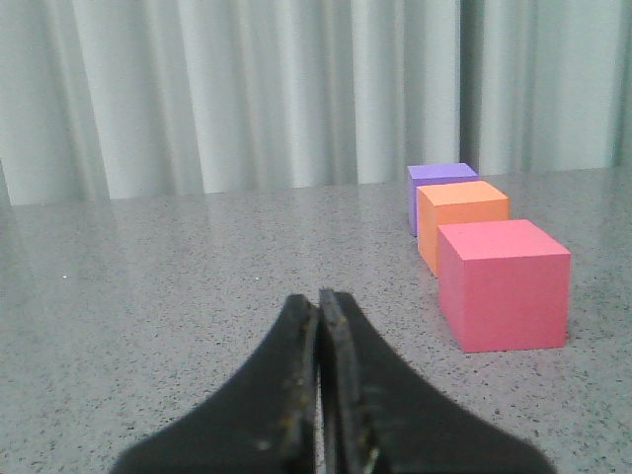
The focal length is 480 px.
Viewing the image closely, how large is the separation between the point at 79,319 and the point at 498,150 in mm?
572

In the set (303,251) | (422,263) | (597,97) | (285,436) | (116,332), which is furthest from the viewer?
(597,97)

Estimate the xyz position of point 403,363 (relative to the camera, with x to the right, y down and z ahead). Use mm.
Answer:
(15, 26, 84)

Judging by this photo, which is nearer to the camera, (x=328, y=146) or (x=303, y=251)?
(x=303, y=251)

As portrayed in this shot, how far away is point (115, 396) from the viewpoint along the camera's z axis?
27.8 centimetres

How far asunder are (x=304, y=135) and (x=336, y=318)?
2.010 feet

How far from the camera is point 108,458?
233 mm

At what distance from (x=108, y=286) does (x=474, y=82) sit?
54.0 cm

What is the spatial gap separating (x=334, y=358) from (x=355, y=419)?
2.2cm

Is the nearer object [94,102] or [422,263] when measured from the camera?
[422,263]

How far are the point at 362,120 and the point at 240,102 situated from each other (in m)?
0.183

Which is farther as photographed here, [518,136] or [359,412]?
[518,136]

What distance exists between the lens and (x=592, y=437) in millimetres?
222

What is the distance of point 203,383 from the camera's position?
283mm

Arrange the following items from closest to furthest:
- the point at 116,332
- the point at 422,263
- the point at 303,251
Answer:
the point at 116,332, the point at 422,263, the point at 303,251

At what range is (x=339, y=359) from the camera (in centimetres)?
8.9

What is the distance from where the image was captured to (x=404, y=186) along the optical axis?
0.672 metres

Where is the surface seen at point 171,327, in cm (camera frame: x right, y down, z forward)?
(-10.4, 8.0, 34.9)

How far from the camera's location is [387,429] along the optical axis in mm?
64

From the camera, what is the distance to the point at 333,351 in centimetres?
9.5

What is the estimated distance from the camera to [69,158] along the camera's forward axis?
74.0 centimetres

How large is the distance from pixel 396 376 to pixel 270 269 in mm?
359

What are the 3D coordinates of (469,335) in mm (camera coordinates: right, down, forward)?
(90, 71, 288)
